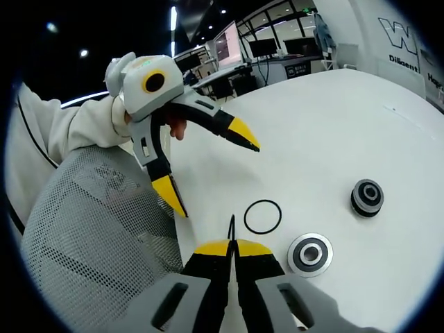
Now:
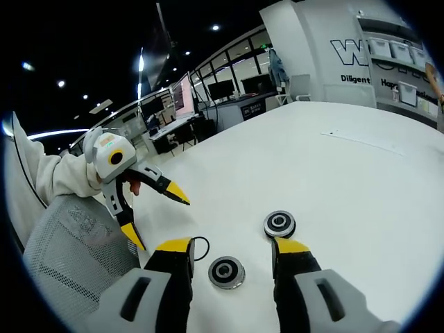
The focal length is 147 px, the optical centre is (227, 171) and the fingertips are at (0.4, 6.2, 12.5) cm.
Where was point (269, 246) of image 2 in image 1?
[356, 223]
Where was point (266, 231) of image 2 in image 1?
[355, 203]
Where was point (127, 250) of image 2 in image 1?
[160, 207]
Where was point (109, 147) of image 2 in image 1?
[145, 67]
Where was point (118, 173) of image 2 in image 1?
[156, 106]
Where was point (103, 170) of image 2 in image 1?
[134, 101]
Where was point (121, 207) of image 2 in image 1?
[155, 153]
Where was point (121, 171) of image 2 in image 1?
[160, 104]
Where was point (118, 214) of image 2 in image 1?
[151, 163]
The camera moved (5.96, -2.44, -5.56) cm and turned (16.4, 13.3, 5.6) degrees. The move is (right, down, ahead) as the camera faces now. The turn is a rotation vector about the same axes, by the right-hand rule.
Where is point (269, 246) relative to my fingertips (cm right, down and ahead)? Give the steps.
Match in image 1: (356, 223)
Lens distortion: too large to triangulate
Estimated depth: about 16.8 cm
Right of the camera: about 5.4 cm
Down from the camera: about 9.8 cm
Offset = (right, down, depth) - fingertips = (5.4, 9.8, 16.8) - (0.4, 6.2, 12.5) = (5.0, 3.6, 4.3) cm
Would closing now pinch that exact spot? no
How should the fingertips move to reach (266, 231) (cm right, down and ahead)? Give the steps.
Match in image 1: (355, 203)
Lens distortion: too large to triangulate
Estimated depth: about 17.3 cm
Right of the camera: about 4.9 cm
Down from the camera: about 7.7 cm
Offset = (right, down, depth) - fingertips = (4.9, 7.7, 17.3) - (0.4, 6.2, 12.5) = (4.5, 1.5, 4.8) cm
Would closing now pinch that exact spot? no
